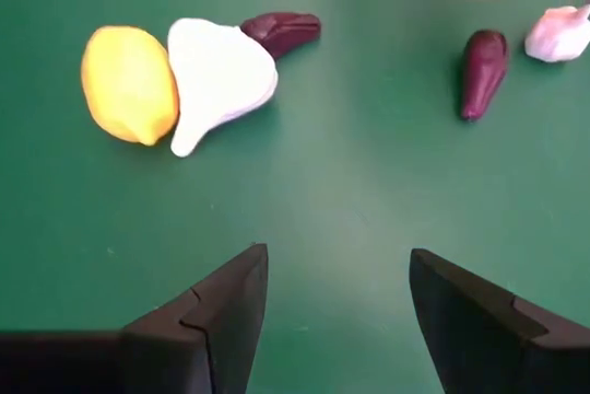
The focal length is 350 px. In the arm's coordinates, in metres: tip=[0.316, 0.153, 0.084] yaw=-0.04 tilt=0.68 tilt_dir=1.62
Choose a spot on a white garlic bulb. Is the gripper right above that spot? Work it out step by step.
White garlic bulb: at (562, 33)
Where the gripper would land: (338, 282)
Error right in the image ≈ 0.138 m
Error up in the image ≈ 0.147 m
Image right, in the arm's axes = (cos(yaw), sin(yaw)) = (cos(-0.04), sin(-0.04)) = (0.999, -0.040)
Image up, in the arm's axes = (-sin(yaw), cos(yaw)) = (0.040, 0.999)
Move = error right · image right + error up · image up = 0.138 · (0.999, -0.040) + 0.147 · (0.040, 0.999) = (0.144, 0.141) m
Goal = tip + move = (0.316, 0.153) + (0.144, 0.141) = (0.460, 0.294) m
Distance to move = √(0.144² + 0.141²) = 0.202 m
Lined up (within 0.02 m)? 0.202 ≥ 0.02, so no
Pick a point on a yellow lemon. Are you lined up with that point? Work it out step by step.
Yellow lemon: at (129, 87)
Where the gripper would land: (338, 282)
Error right in the image ≈ -0.104 m
Error up in the image ≈ 0.091 m
Image right, in the arm's axes = (cos(yaw), sin(yaw)) = (cos(-0.04), sin(-0.04)) = (0.999, -0.040)
Image up, in the arm's axes = (-sin(yaw), cos(yaw)) = (0.040, 0.999)
Move = error right · image right + error up · image up = -0.104 · (0.999, -0.040) + 0.091 · (0.040, 0.999) = (-0.100, 0.095) m
Goal = tip + move = (0.316, 0.153) + (-0.100, 0.095) = (0.216, 0.248) m
Distance to move = √((-0.100)² + 0.095²) = 0.138 m
Lined up (within 0.02 m)? 0.138 ≥ 0.02, so no
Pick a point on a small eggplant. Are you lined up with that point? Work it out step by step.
Small eggplant: at (486, 55)
Where the gripper would land: (338, 282)
Error right in the image ≈ 0.091 m
Error up in the image ≈ 0.131 m
Image right, in the arm's axes = (cos(yaw), sin(yaw)) = (cos(-0.04), sin(-0.04)) = (0.999, -0.040)
Image up, in the arm's axes = (-sin(yaw), cos(yaw)) = (0.040, 0.999)
Move = error right · image right + error up · image up = 0.091 · (0.999, -0.040) + 0.131 · (0.040, 0.999) = (0.096, 0.127) m
Goal = tip + move = (0.316, 0.153) + (0.096, 0.127) = (0.412, 0.280) m
Distance to move = √(0.096² + 0.127²) = 0.159 m
Lined up (within 0.02 m)? 0.159 ≥ 0.02, so no
